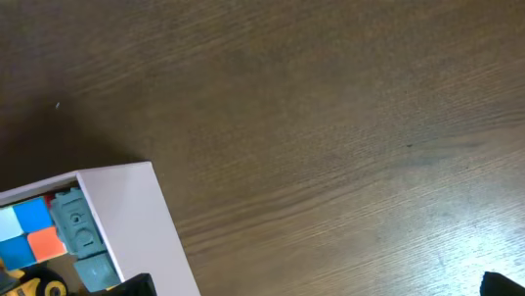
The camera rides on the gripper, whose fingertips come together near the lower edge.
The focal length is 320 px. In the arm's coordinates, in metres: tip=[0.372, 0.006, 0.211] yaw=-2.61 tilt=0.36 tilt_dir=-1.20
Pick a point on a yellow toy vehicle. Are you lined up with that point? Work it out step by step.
Yellow toy vehicle: at (33, 290)
Where the gripper would land: (298, 193)
Gap right in the image: about -0.234 m
Gap up in the image: about -0.080 m
Image right, in the arm's axes = (cos(yaw), sin(yaw)) = (cos(-2.61), sin(-2.61)) = (-0.862, -0.507)
Image up, in the arm's axes = (-sin(yaw), cos(yaw)) = (0.507, -0.862)
Move = gap right * image right + gap up * image up = -0.234 * (-0.862, -0.507) + (-0.080) * (0.507, -0.862) = (0.161, 0.188) m
New position = tip + move = (0.372, 0.006) + (0.161, 0.188) = (0.533, 0.194) m
Length of the move = sqrt(0.161^2 + 0.188^2) = 0.248 m
Lined up (within 0.02 m)? 0.248 >= 0.02, so no
